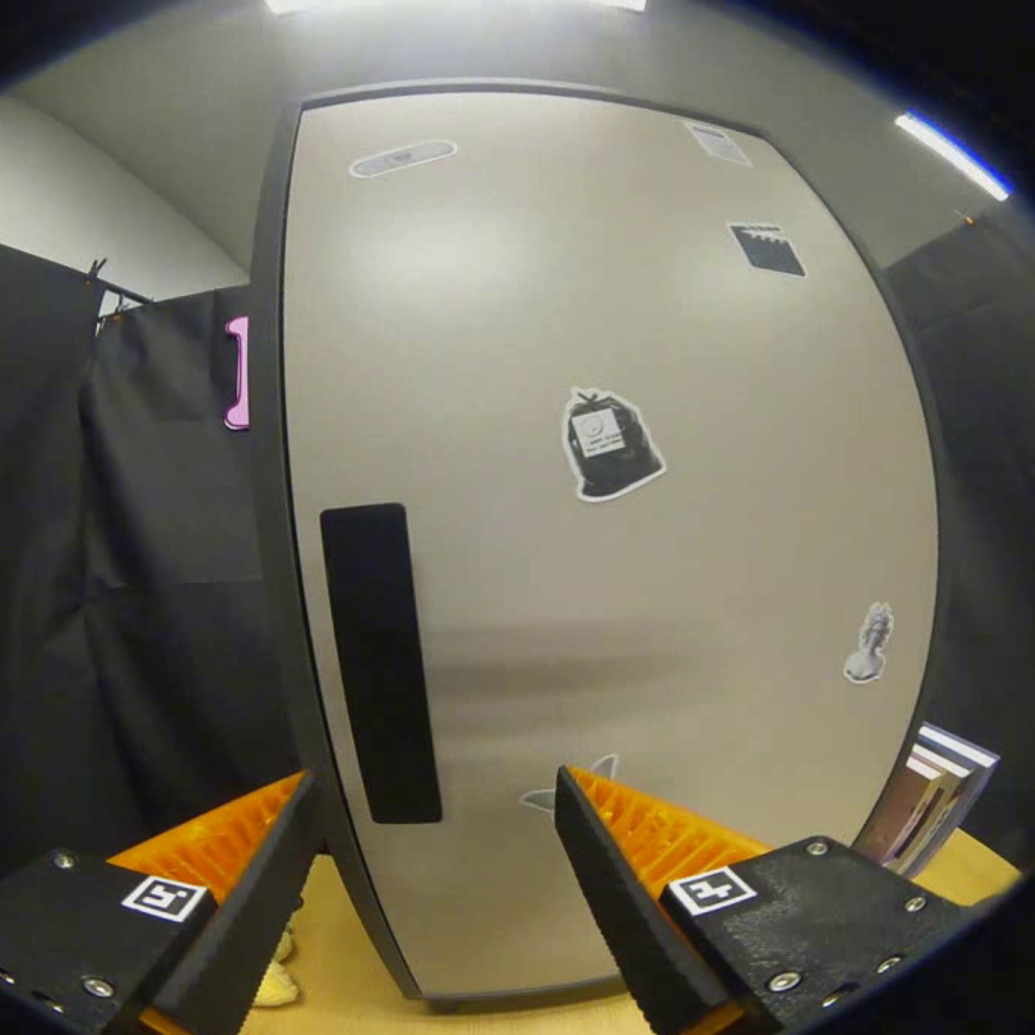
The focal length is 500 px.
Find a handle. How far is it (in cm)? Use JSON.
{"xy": [368, 548], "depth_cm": 18.4}
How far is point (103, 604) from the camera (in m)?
0.876
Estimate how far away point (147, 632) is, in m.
0.878
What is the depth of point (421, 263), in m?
0.182
